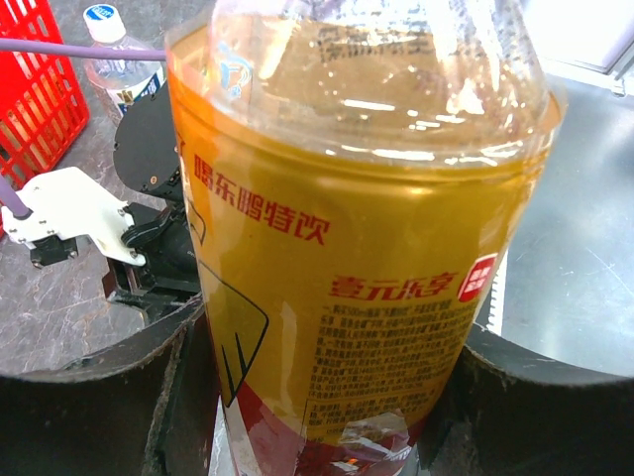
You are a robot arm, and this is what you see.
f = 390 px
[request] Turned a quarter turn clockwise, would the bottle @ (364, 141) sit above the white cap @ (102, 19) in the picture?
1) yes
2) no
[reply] 2) no
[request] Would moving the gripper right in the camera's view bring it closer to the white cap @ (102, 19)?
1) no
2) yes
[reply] 1) no
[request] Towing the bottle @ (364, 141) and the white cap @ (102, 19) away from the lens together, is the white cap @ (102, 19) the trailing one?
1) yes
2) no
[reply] 2) no
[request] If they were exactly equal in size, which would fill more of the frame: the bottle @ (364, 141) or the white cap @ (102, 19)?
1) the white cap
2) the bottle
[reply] 2) the bottle
